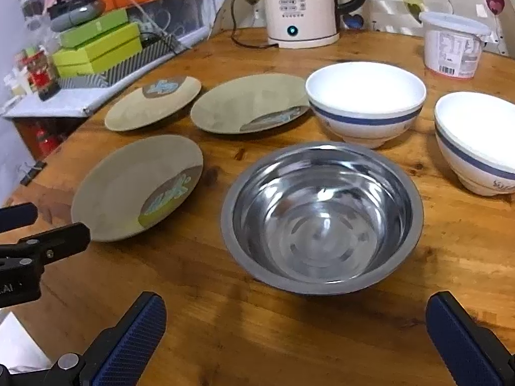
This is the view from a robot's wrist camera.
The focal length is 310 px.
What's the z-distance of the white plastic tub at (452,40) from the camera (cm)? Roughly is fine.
36 cm.
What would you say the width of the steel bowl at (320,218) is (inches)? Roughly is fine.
5 in.
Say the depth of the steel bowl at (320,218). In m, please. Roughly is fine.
0.23 m.
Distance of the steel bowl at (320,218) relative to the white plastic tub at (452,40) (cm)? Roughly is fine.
35 cm.
